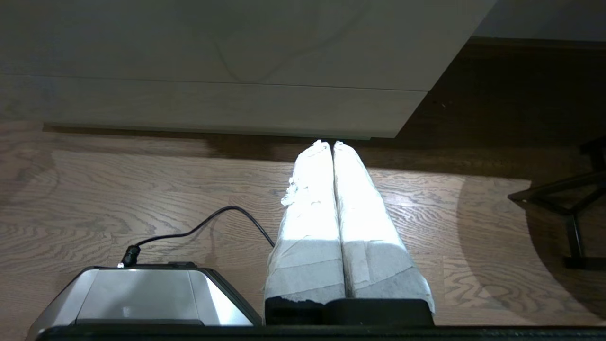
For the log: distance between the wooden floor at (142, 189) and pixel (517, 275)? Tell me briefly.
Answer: Straight line: 1.080 m.
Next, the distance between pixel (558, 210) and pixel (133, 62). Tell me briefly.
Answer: It's about 1.092 m.
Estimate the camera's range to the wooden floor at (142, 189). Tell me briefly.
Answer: It's roughly 0.892 m from the lens.
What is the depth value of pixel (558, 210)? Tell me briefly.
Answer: 0.821 m or so.
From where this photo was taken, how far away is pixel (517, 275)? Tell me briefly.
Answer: Around 0.799 m.
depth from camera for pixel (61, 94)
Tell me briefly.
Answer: 0.675 m from the camera.
